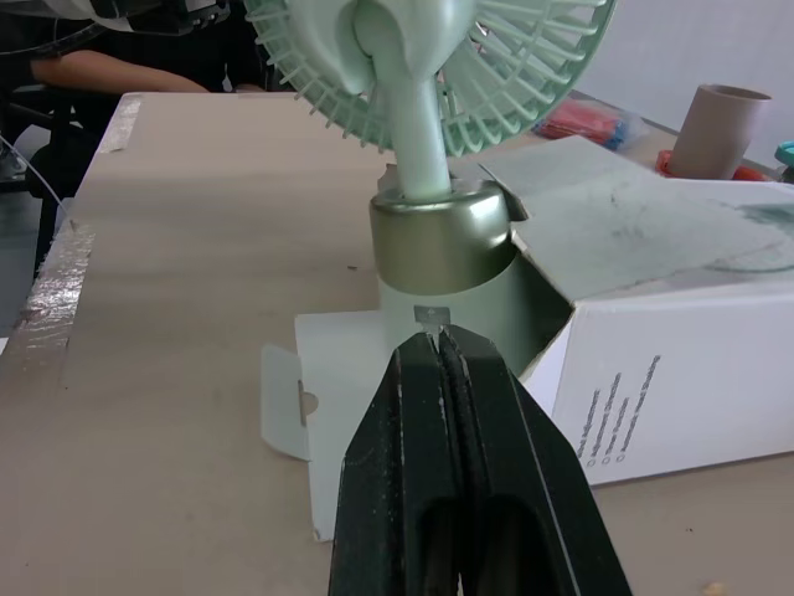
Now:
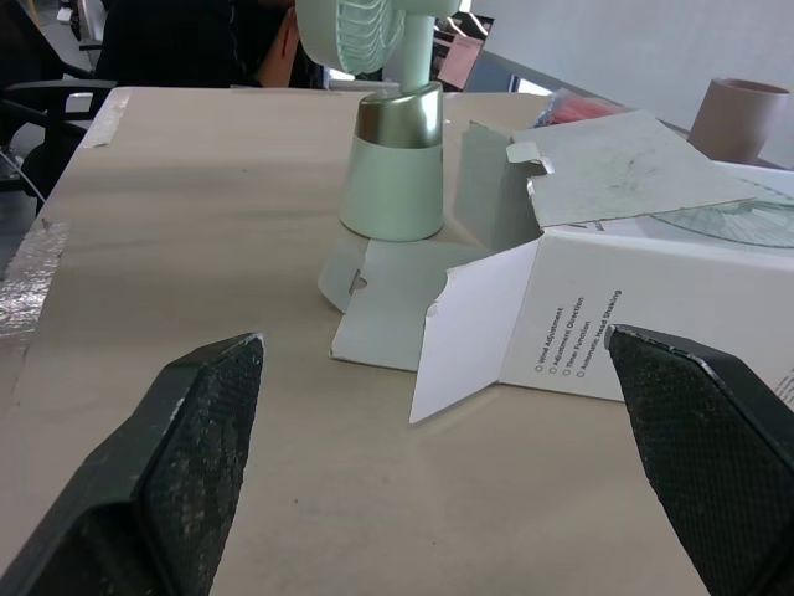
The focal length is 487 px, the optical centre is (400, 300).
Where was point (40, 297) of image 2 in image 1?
[75, 293]
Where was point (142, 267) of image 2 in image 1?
[166, 266]
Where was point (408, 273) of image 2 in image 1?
hidden
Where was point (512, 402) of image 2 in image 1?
hidden
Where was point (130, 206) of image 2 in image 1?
[150, 209]
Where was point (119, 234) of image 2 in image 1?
[142, 235]
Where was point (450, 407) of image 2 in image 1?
hidden
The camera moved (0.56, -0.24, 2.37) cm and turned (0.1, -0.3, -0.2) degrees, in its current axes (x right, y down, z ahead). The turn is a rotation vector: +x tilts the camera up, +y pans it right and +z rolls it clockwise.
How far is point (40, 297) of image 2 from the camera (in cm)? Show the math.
Match in image 1: (75, 293)
Lens distortion: small
Without the rotation = (75, 293) rotated by (-0.1, 0.3, 0.2) degrees = (79, 293)
Disparity in x = 79 - 40 = 39 px
Pixels from centre = 79 - 400 = -321 px
Depth = (focal length * move right - pixels from centre * move ahead) / disparity = (487 * 0.56 - (-321) * 2.37) / 39 = (272.72 - (-760.77)) / 39 = 1033.49 / 39 = 26.5 cm
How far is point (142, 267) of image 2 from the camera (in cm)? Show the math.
Match in image 1: (166, 266)
Lens distortion: small
Without the rotation = (166, 266) rotated by (-0.1, 0.3, 0.2) degrees = (169, 266)
Disparity in x = 169 - 142 = 27 px
Pixels from centre = 169 - 400 = -231 px
Depth = (focal length * move right - pixels from centre * move ahead) / disparity = (487 * 0.56 - (-231) * 2.37) / 27 = (272.72 - (-547.47)) / 27 = 820.19 / 27 = 30.4 cm
